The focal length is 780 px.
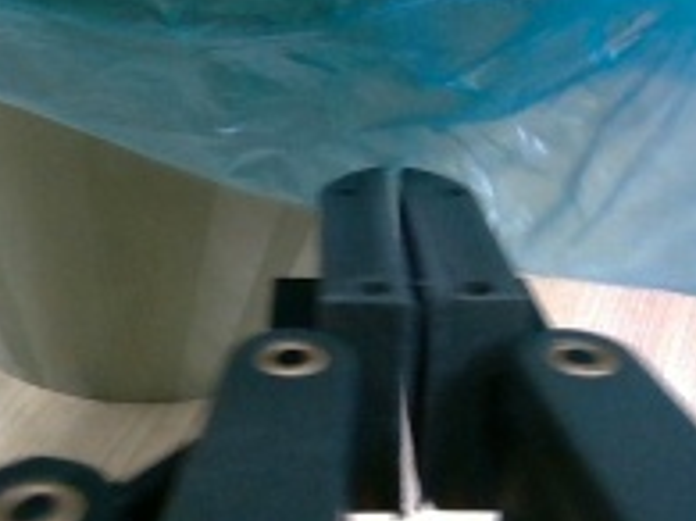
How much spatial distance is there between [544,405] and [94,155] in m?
0.086

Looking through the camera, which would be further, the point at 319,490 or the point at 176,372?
the point at 176,372

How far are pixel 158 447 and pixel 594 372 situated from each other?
0.514ft

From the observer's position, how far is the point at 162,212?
138 millimetres

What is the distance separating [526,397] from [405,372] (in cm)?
1.6

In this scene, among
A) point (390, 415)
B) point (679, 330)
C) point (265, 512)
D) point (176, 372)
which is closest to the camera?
point (265, 512)

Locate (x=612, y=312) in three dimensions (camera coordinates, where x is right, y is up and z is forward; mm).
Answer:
(87, -17, 260)

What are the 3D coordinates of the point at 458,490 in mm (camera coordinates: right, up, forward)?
(12, -24, 84)

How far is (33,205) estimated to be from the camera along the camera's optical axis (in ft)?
0.437

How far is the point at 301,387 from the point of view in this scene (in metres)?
0.068

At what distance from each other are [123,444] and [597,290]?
15.9cm

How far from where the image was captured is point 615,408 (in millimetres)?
65

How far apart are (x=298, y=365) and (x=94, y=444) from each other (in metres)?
0.146

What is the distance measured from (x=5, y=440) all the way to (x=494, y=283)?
0.160 m

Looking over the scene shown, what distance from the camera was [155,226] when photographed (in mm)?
141

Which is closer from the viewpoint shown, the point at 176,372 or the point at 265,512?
the point at 265,512

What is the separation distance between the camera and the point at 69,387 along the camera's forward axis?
19.9 centimetres

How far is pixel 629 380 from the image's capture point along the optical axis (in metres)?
0.069

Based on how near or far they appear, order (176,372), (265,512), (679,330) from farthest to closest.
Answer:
(679,330) > (176,372) > (265,512)

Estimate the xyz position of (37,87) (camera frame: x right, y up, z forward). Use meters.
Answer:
(-0.044, 0.024, 0.106)

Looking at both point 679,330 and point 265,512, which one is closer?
point 265,512

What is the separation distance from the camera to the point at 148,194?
0.133 meters

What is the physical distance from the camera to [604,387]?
6.8 cm
